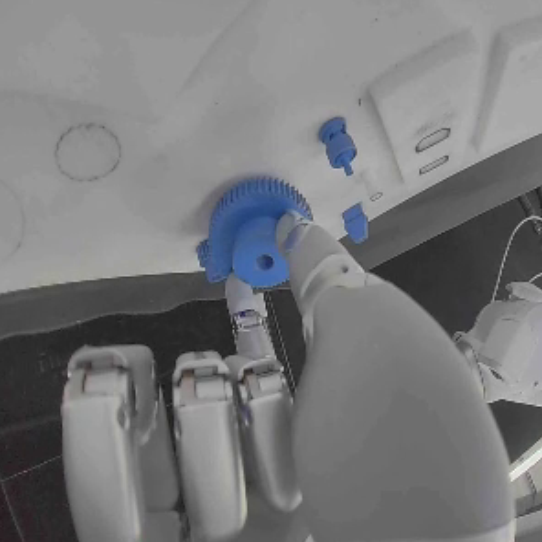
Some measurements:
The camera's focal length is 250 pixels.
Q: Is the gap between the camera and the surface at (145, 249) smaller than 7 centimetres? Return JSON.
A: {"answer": false}
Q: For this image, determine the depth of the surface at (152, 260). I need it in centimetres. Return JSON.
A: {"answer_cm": 16.3}
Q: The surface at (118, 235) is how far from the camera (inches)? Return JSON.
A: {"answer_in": 4.8}
